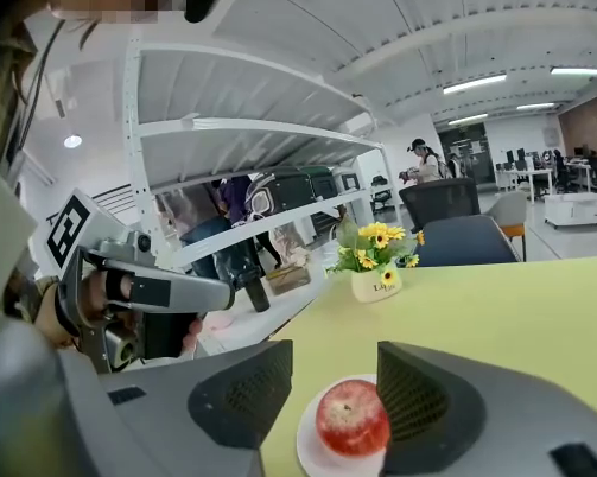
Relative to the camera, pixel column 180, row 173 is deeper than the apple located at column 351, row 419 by eighty-four centimetres.
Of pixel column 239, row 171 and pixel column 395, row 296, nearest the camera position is pixel column 395, row 296.
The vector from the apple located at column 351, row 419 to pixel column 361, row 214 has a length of two hundred twenty-seven centimetres.
